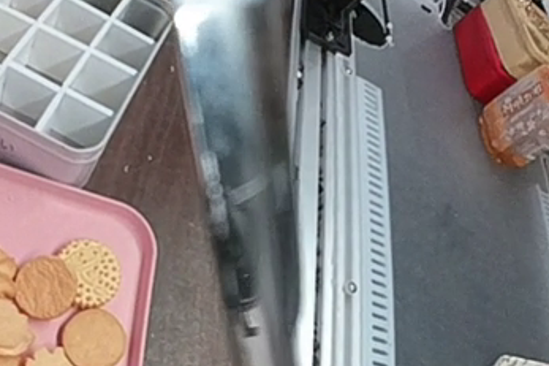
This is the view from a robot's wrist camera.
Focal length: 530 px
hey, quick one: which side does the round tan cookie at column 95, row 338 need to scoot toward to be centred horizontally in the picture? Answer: Right
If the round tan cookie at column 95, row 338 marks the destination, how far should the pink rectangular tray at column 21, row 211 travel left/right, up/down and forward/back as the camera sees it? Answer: 58 mm right; 82 mm down; 11 mm back
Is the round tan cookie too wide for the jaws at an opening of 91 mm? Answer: Nope
